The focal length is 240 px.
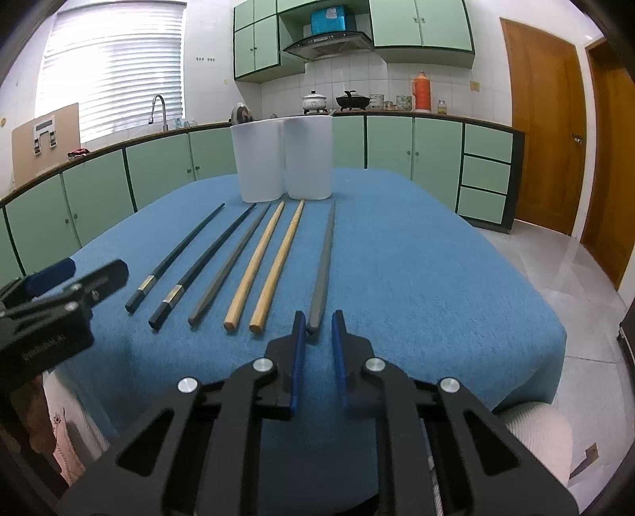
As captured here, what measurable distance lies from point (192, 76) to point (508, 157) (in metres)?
2.724

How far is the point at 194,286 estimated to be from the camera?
16.7 centimetres

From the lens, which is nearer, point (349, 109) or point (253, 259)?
point (253, 259)

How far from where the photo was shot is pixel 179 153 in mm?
1316

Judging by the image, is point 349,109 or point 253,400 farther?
point 349,109

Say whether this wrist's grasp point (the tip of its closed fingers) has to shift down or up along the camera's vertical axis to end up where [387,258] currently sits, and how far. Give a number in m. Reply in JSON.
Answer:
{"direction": "up", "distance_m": 0.039}

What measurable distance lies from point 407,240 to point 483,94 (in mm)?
2249

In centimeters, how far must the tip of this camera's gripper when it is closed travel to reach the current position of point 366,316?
2.8

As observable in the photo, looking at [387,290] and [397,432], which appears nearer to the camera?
[397,432]

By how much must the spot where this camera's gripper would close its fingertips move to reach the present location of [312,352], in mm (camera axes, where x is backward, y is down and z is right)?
(13, 9, -4)

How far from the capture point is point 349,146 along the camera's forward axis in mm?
1751

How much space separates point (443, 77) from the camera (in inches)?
58.12

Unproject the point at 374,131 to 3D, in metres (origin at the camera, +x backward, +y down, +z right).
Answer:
(-1.592, -0.956, 0.410)

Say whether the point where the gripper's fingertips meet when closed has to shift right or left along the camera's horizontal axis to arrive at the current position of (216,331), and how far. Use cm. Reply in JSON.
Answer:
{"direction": "left", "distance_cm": 6.0}

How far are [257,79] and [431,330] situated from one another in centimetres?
295.9

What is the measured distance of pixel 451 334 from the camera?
11.8cm

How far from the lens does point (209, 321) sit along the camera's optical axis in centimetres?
13.5

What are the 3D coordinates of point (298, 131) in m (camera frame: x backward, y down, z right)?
(-0.300, -0.176, -0.028)

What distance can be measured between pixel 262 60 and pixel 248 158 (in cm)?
234.2

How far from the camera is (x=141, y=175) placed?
1137 millimetres

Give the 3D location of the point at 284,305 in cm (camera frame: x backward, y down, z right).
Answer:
(-14.7, 2.8, -2.1)

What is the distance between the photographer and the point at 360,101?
5.603ft

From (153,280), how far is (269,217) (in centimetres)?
15.7

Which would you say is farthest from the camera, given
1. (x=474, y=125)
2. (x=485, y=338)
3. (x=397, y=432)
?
(x=474, y=125)

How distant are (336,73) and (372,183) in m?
2.268

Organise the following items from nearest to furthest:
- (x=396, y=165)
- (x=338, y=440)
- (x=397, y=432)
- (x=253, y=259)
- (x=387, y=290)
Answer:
(x=397, y=432)
(x=338, y=440)
(x=387, y=290)
(x=253, y=259)
(x=396, y=165)

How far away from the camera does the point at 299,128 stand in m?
0.297
